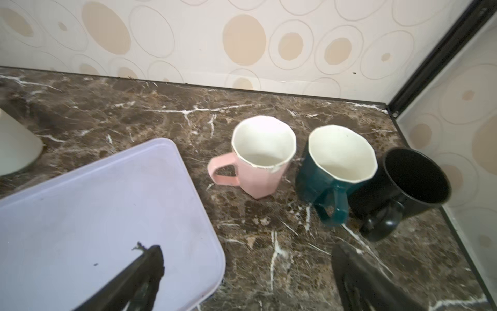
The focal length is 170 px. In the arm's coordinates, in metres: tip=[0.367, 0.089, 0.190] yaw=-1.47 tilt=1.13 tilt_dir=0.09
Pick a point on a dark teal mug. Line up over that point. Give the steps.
Dark teal mug: pixel (339, 164)
Where the gripper would land: (243, 280)
Error right in the picture ≈ 0.142 m
Error up in the picture ≈ 0.129 m
Picture right, in the arm's axes = (cos(yaw), sin(yaw)) = (cos(-1.47), sin(-1.47)) = (0.101, -0.995)
Picture up, in the arm's axes = (-sin(yaw), cos(yaw)) = (0.995, 0.101)
Move = error right × picture right + error up × picture up = 0.142 × (0.101, -0.995) + 0.129 × (0.995, 0.101) = (0.143, -0.128) m
Target = tip + move = (0.367, 0.089) + (0.143, -0.128) = (0.510, -0.039) m
Distance to move = √(0.143² + (-0.128)²) = 0.192 m
Lined up already (within 0.02 m)? 0.192 ≥ 0.02, so no
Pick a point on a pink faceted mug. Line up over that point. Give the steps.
Pink faceted mug: pixel (263, 139)
Where the gripper would land: (243, 280)
Error right in the picture ≈ 0.027 m
Error up in the picture ≈ 0.158 m
Picture right, in the arm's axes = (cos(yaw), sin(yaw)) = (cos(-1.47), sin(-1.47)) = (0.101, -0.995)
Picture up, in the arm's axes = (-sin(yaw), cos(yaw)) = (0.995, 0.101)
Move = error right × picture right + error up × picture up = 0.027 × (0.101, -0.995) + 0.158 × (0.995, 0.101) = (0.160, -0.011) m
Target = tip + move = (0.367, 0.089) + (0.160, -0.011) = (0.527, 0.078) m
Distance to move = √(0.160² + (-0.011)²) = 0.160 m
Lined up already (within 0.02 m)? 0.160 ≥ 0.02, so no
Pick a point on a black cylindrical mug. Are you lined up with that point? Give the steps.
Black cylindrical mug: pixel (402, 170)
Where the gripper would land: (243, 280)
Error right in the picture ≈ 0.236 m
Error up in the picture ≈ 0.122 m
Picture right, in the arm's axes = (cos(yaw), sin(yaw)) = (cos(-1.47), sin(-1.47)) = (0.101, -0.995)
Picture up, in the arm's axes = (-sin(yaw), cos(yaw)) = (0.995, 0.101)
Move = error right × picture right + error up × picture up = 0.236 × (0.101, -0.995) + 0.122 × (0.995, 0.101) = (0.145, -0.222) m
Target = tip + move = (0.367, 0.089) + (0.145, -0.222) = (0.512, -0.133) m
Distance to move = √(0.145² + (-0.222)²) = 0.265 m
Lined up (within 0.02 m)? 0.265 ≥ 0.02, so no
